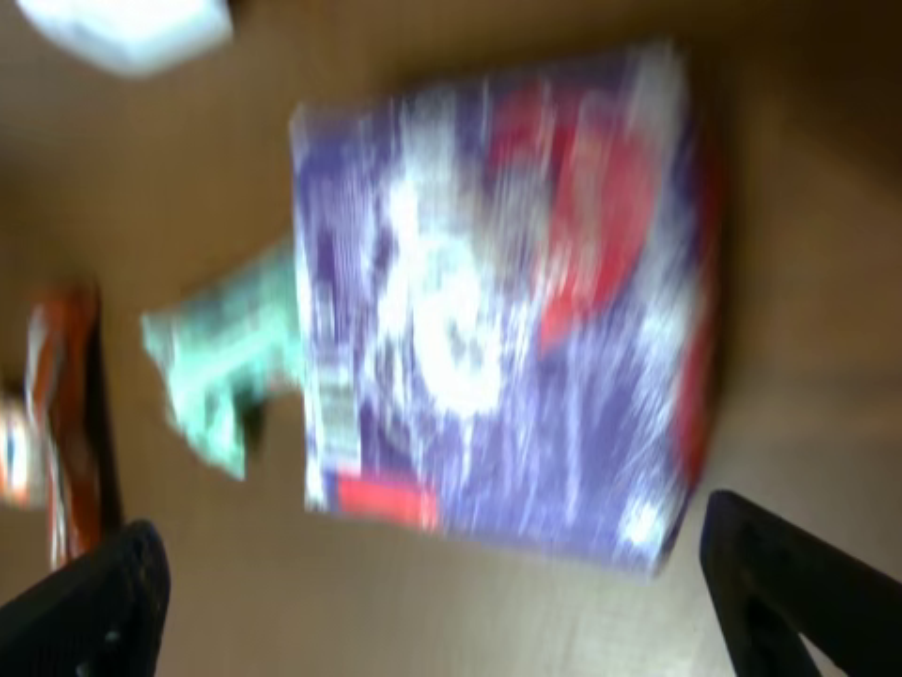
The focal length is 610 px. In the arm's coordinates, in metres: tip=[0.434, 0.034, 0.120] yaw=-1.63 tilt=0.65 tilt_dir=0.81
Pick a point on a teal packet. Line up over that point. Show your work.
Teal packet: at (222, 339)
Going straight down, the gripper lands at: (569, 459)
Gap right in the picture ≈ -0.153 m
Gap up in the picture ≈ 0.029 m
Picture right, in the arm's axes = (cos(yaw), sin(yaw)) = (cos(-1.63), sin(-1.63)) = (-0.059, -0.998)
Picture up, in the arm's axes = (-sin(yaw), cos(yaw)) = (0.998, -0.059)
Move = gap right × picture right + gap up × picture up = -0.153 × (-0.059, -0.998) + 0.029 × (0.998, -0.059) = (0.038, 0.151) m
New position = tip + move = (0.434, 0.034) + (0.038, 0.151) = (0.472, 0.185) m
Length of the move = √(0.038² + 0.151²) = 0.156 m
Lined up already (within 0.02 m)? 0.156 ≥ 0.02, so no
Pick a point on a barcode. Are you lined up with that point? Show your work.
Barcode: at (339, 439)
Going straight down, the gripper lands at: (569, 459)
Gap right in the picture ≈ -0.078 m
Gap up in the picture ≈ -0.003 m
Picture right, in the arm's axes = (cos(yaw), sin(yaw)) = (cos(-1.63), sin(-1.63)) = (-0.059, -0.998)
Picture up, in the arm's axes = (-sin(yaw), cos(yaw)) = (0.998, -0.059)
Move = gap right × picture right + gap up × picture up = -0.078 × (-0.059, -0.998) + (-0.003) × (0.998, -0.059) = (0.002, 0.078) m
New position = tip + move = (0.434, 0.034) + (0.002, 0.078) = (0.436, 0.112) m
Length of the move = √(0.002² + 0.078²) = 0.078 m
Lined up (within 0.02 m)? 0.078 ≥ 0.02, so no
